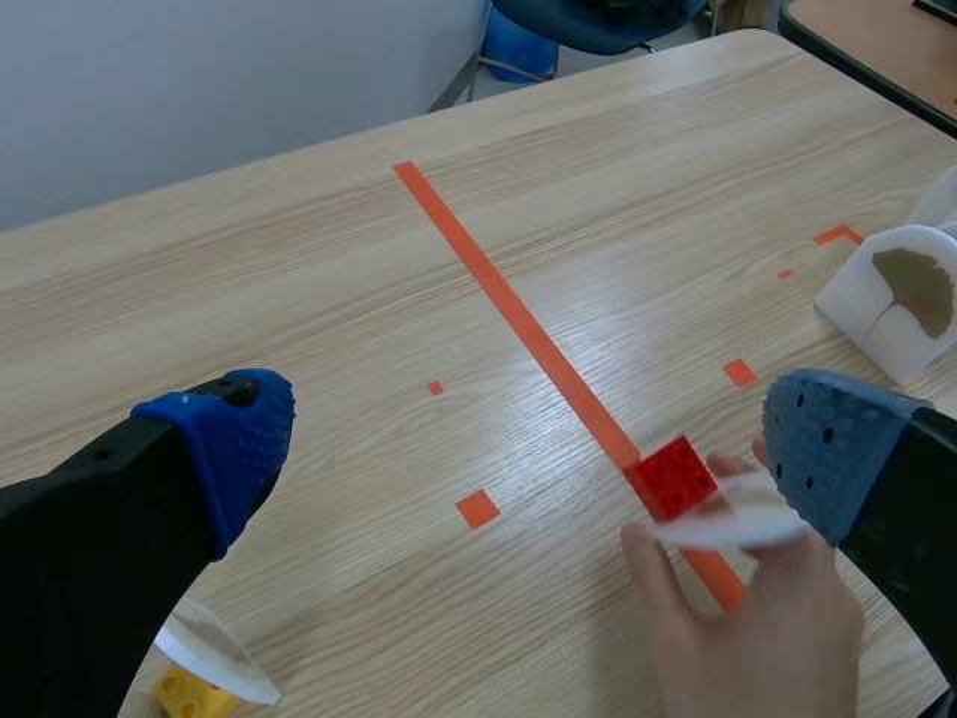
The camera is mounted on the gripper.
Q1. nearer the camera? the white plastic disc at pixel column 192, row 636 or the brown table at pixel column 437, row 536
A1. white plastic disc

